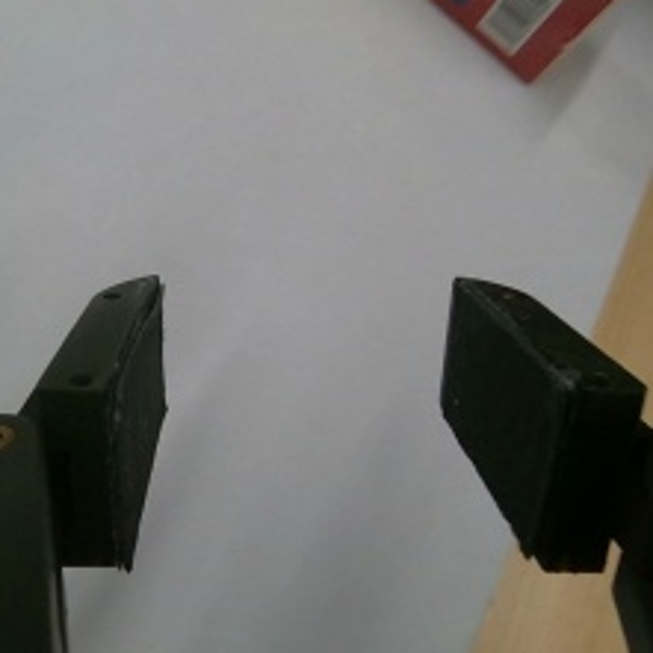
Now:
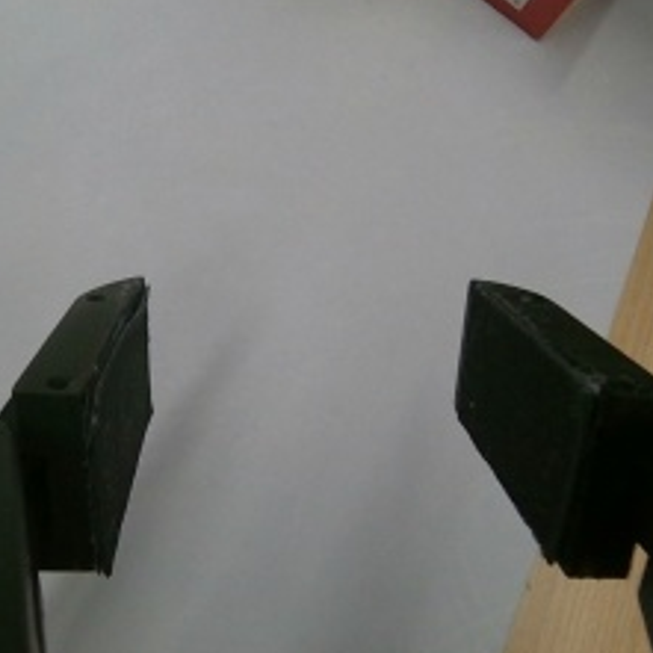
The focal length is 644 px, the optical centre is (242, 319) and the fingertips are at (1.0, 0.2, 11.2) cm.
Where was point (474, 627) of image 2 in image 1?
[439, 639]
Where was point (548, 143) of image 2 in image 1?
[531, 185]
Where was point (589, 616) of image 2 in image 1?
[547, 632]
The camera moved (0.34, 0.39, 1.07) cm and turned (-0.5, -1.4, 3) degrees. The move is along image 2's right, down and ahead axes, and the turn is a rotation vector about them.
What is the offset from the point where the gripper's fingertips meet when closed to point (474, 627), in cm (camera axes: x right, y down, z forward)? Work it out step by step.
In image 1: (439, 639)
Lens distortion: small
Without the rotation = (439, 639) rotated by (0.5, 1.4, -3) degrees = (472, 623)
Parallax in y = 623 - 627 = -4 px, too small to triangulate
Estimated depth ≈ 15.7 cm
Right of the camera = (x - centre x) · depth / focal length = (474 - 242) · 15.7 / 644 = 5.7 cm
Down from the camera = (y - centre y) · depth / focal length = (627 - 319) · 15.7 / 644 = 7.5 cm
Offset = (right, down, depth) - fingertips = (5.7, 7.5, 15.7) - (1.0, 0.2, 11.2) = (4.7, 7.3, 4.5) cm
Between the fingers? no
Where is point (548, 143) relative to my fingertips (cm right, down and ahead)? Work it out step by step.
In image 1: (531, 185)
Lens distortion: small
Without the rotation = (531, 185) rotated by (0.5, 1.4, -3) degrees = (543, 162)
Parallax in y = 162 - 143 = 19 px
Pixels from centre = 162 - 319 = -157 px
Depth = (focal length · move down - pixels from centre · move ahead) / parallax = (644 · 0.39 - (-157) · 1.07) / 19 = (251.16 - (-167.99)) / 19 = 419.15 / 19 = 22.1 cm
Right of the camera = (x - centre x) · depth / focal length = (548 - 242) · 22.1 / 644 = 10.5 cm
Down from the camera = (y - centre y) · depth / focal length = (143 - 319) · 22.1 / 644 = -6.0 cm
Offset = (right, down, depth) - fingertips = (10.5, -6.0, 22.1) - (1.0, 0.2, 11.2) = (9.5, -6.2, 10.9) cm
Between the fingers? no
